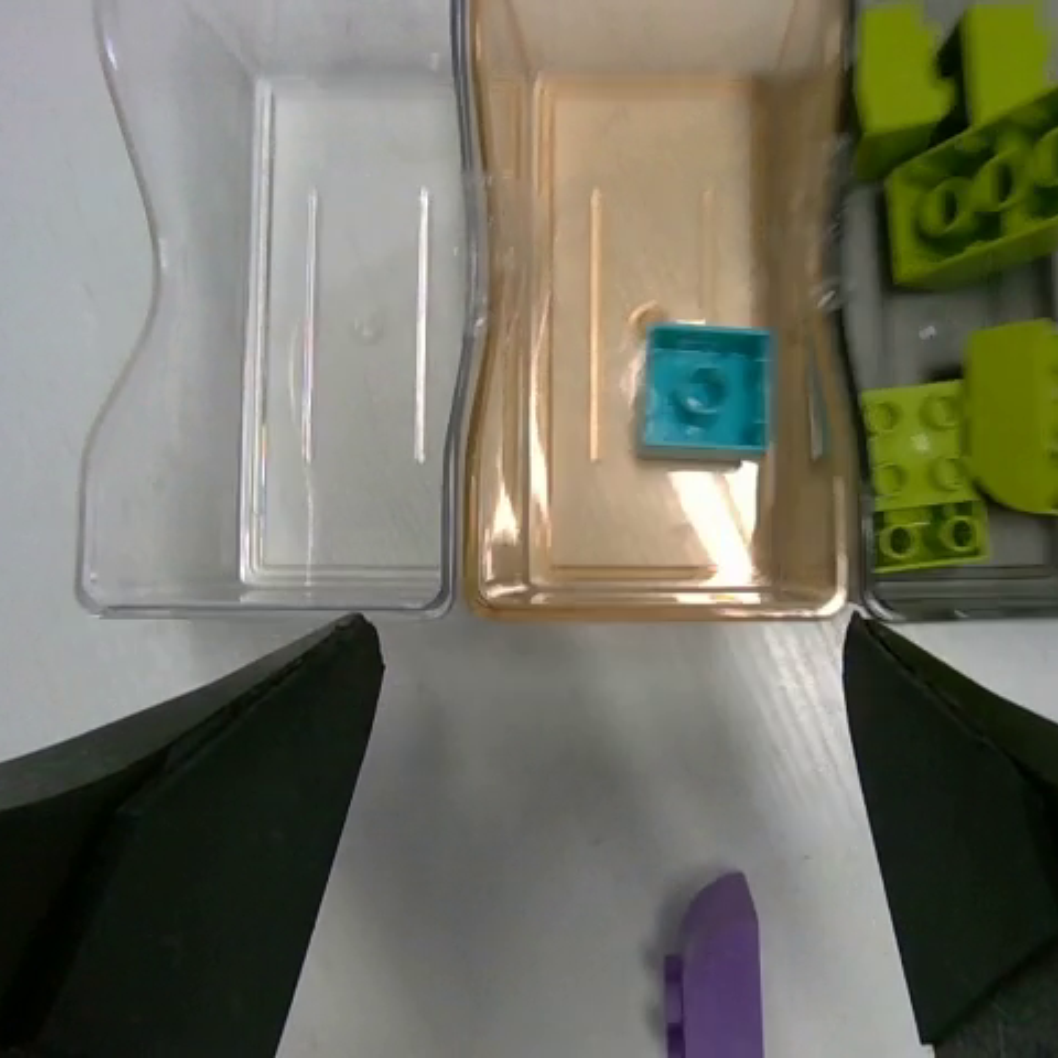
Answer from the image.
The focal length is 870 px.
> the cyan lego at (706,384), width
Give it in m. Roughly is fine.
Something like 0.03 metres.
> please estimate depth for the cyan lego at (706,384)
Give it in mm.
About 226 millimetres from the camera.
